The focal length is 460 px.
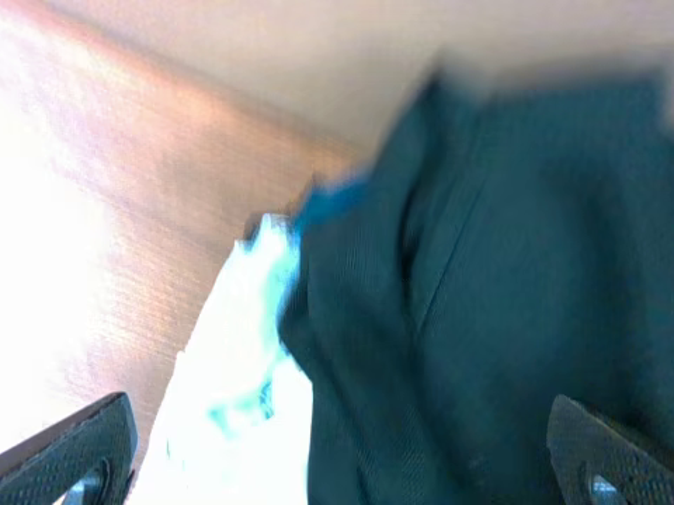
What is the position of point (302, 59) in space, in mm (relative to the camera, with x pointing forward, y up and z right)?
(262, 111, -20)

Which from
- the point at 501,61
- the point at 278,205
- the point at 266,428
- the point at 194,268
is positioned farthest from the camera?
the point at 278,205

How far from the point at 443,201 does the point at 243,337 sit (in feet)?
0.377

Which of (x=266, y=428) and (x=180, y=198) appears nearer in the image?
(x=266, y=428)

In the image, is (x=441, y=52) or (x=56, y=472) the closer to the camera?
(x=56, y=472)

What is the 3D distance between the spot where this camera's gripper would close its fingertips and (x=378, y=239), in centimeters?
7.4

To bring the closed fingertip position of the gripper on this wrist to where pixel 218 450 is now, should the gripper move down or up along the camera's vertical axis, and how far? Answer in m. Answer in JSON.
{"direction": "down", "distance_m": 0.049}

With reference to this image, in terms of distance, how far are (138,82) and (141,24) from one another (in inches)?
1.43

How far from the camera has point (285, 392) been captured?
18.0 centimetres

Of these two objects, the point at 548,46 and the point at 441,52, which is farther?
the point at 441,52

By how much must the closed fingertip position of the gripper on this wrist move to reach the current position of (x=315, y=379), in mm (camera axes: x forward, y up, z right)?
(59, -8, -10)

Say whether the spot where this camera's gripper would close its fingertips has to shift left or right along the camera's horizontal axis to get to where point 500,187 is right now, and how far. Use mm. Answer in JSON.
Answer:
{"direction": "right", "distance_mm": 52}

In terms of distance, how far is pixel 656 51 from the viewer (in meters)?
0.181

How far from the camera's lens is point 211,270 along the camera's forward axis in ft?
0.911

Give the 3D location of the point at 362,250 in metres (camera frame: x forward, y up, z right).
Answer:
(0.157, 0.001, 0.009)

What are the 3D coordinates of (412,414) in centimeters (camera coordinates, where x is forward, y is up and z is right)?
(13.6, -4.9, 2.3)

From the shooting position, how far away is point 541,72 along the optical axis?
211 mm

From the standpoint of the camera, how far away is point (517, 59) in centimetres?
20.9

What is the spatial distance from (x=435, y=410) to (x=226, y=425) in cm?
10.1

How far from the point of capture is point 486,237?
14.7cm

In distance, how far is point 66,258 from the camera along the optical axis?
0.258 meters

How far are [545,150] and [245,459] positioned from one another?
0.539ft

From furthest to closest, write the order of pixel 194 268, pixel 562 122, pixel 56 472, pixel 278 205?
1. pixel 278 205
2. pixel 194 268
3. pixel 562 122
4. pixel 56 472

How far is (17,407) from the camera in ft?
0.756

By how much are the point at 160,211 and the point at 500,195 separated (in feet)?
0.680

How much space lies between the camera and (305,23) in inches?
9.25

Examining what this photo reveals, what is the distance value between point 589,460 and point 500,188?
93 millimetres
